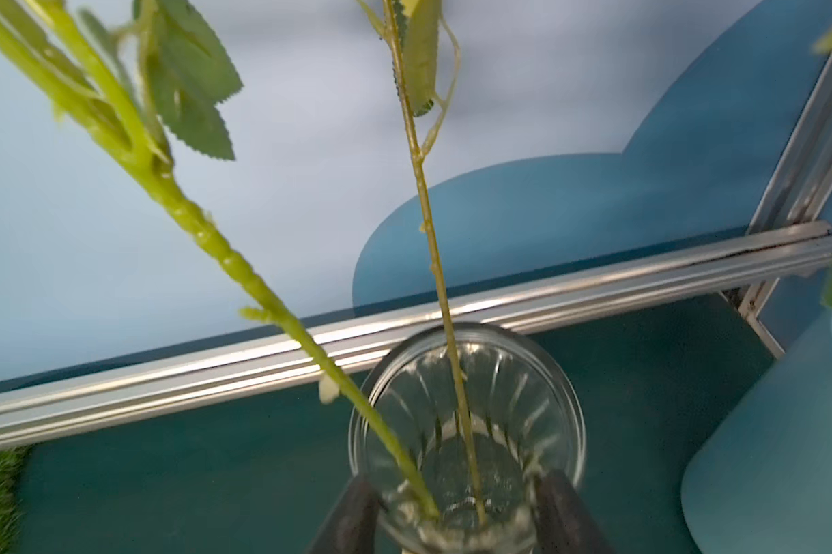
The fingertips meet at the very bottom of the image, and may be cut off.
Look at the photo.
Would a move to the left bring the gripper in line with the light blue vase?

no

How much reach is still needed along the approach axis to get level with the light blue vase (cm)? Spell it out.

ten centimetres

